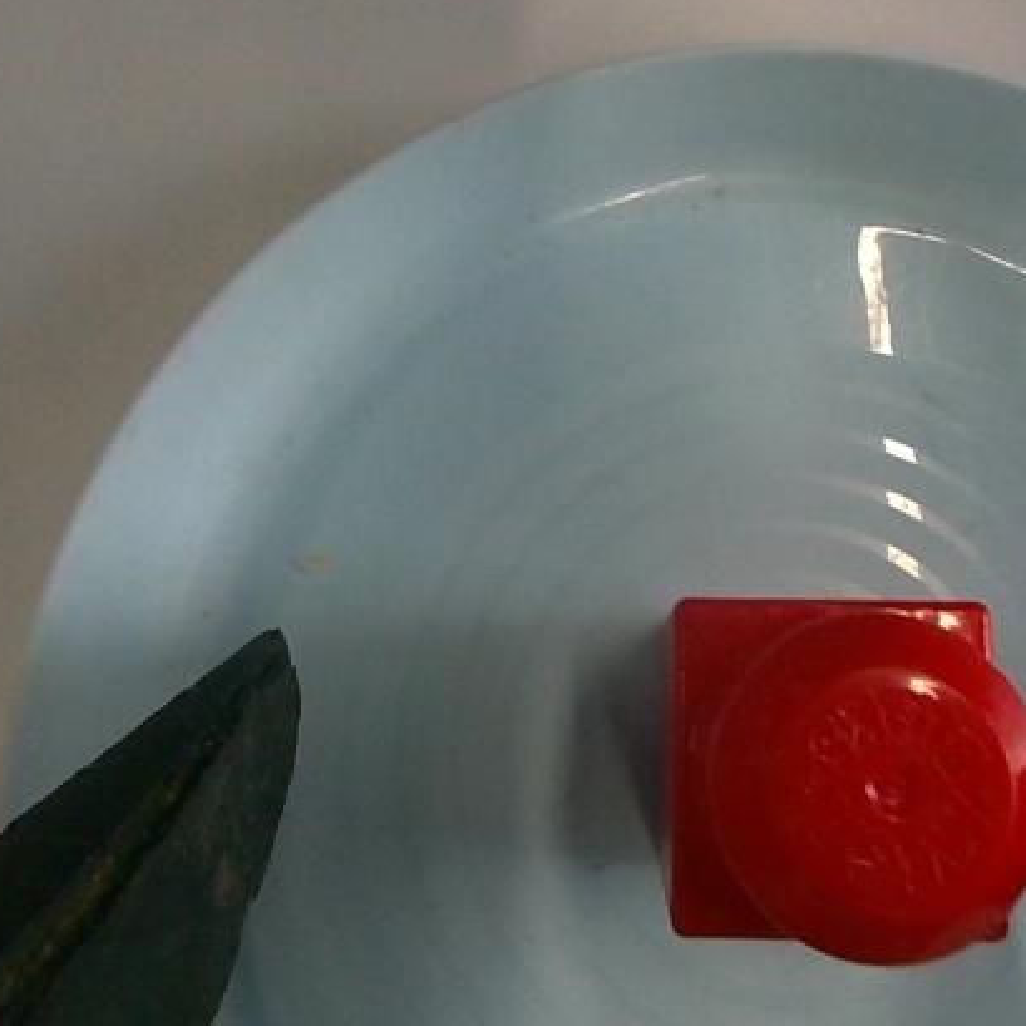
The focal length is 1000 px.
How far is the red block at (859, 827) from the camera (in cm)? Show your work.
Actual size ≈ 2.7 cm
Edge pixels: (859, 600), (859, 962)
Apparent size = 962 - 600 = 362 px
Distance = focal length · actual size / apparent size = 1000 · 2.7 / 362 = 7.5 cm
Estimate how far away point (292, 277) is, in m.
0.133
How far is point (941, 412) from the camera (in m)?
0.140
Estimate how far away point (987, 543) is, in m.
0.136
